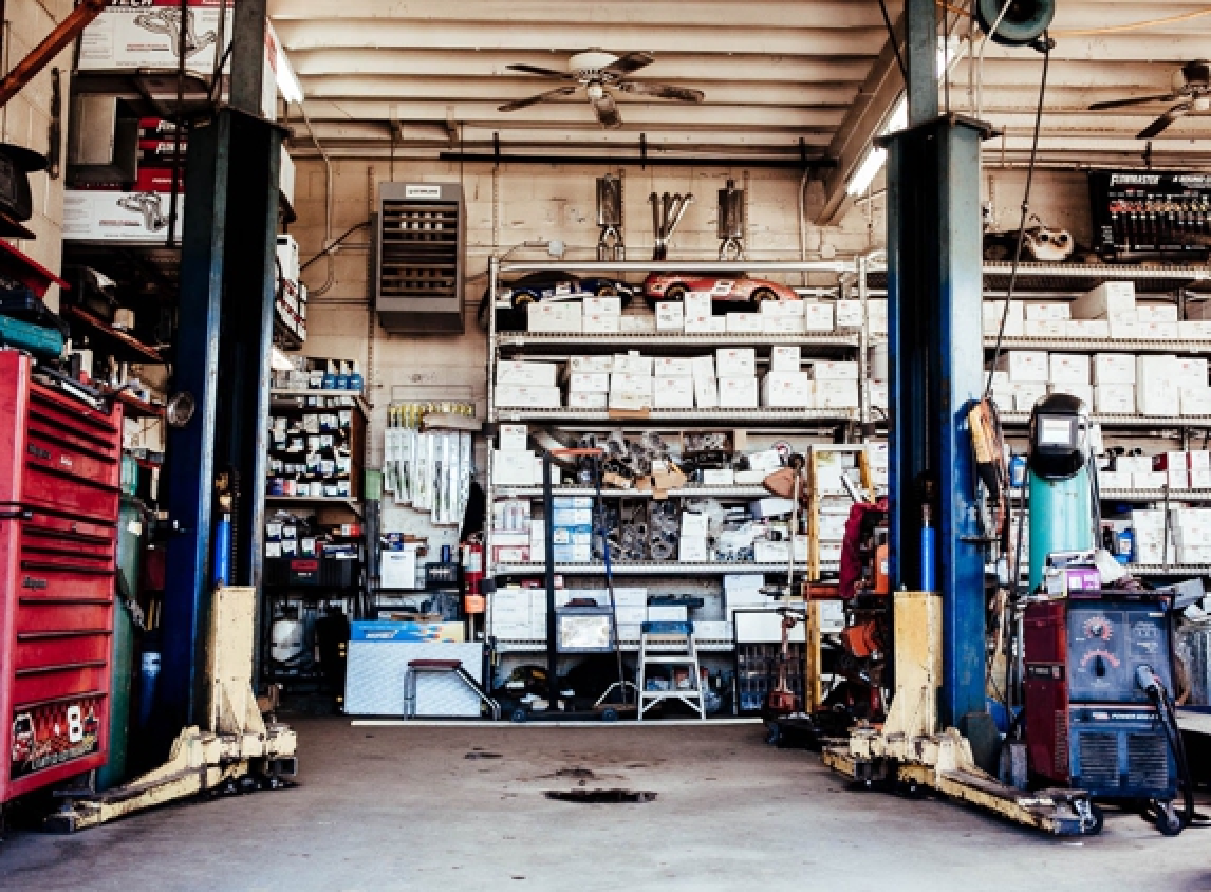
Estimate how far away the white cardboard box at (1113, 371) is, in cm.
927.3
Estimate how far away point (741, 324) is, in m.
9.289
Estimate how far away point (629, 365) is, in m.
9.195
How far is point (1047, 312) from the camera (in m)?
9.398
